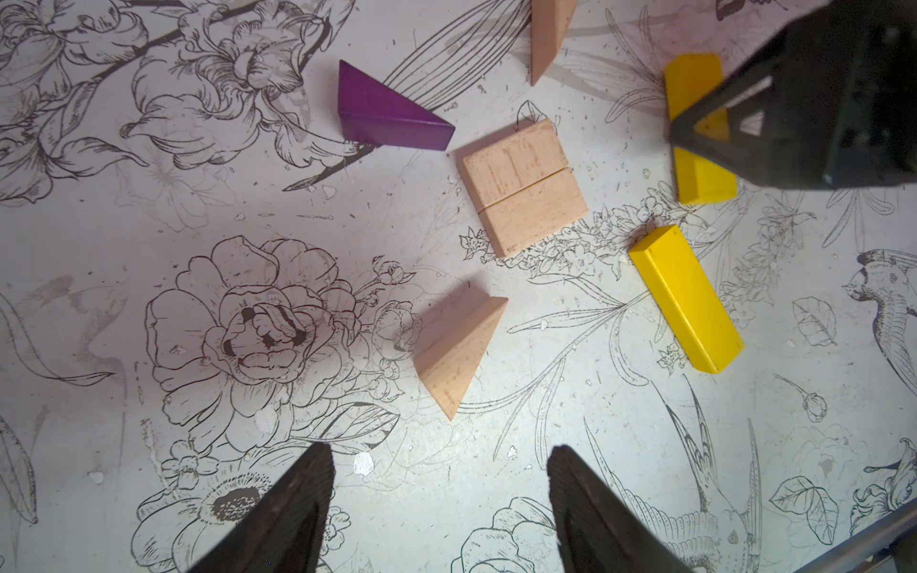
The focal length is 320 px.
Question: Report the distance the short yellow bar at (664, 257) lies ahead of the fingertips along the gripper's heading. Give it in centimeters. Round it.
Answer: 12

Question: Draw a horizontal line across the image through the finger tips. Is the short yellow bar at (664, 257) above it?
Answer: yes

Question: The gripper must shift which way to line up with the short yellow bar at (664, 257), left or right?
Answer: right

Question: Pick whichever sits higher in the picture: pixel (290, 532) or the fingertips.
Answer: the fingertips

